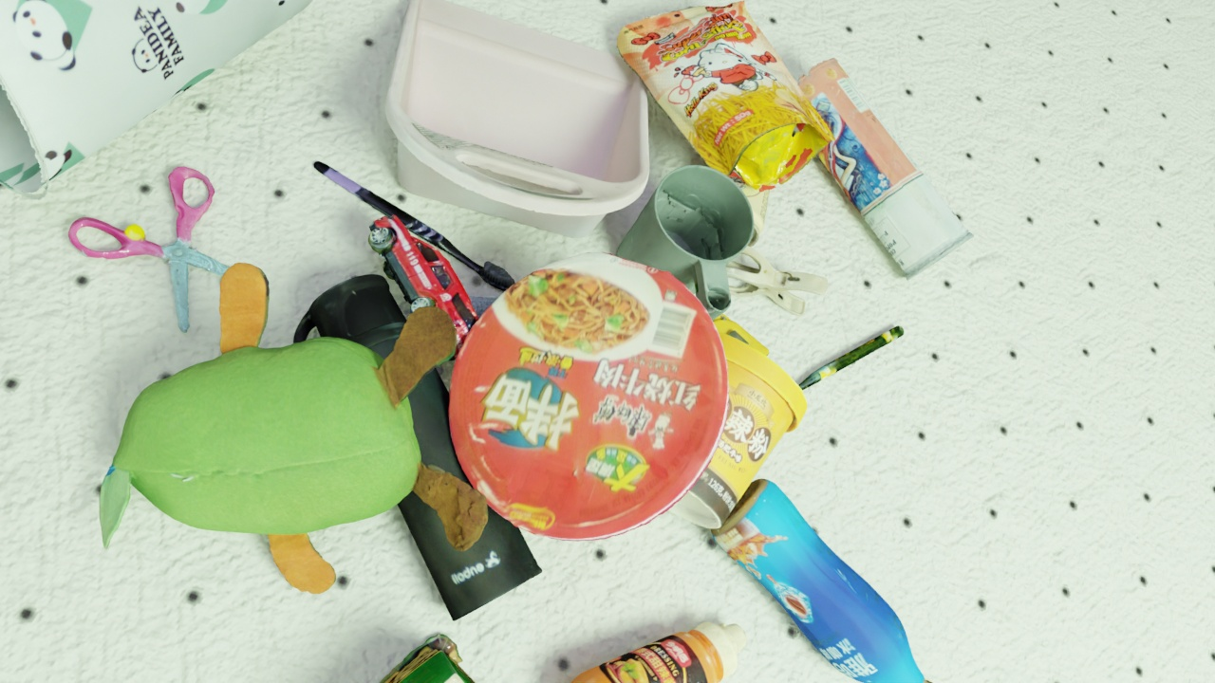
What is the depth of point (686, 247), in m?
0.67
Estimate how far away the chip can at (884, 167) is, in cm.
82.9
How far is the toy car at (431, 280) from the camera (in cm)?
63.6
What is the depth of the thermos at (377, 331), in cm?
61.5
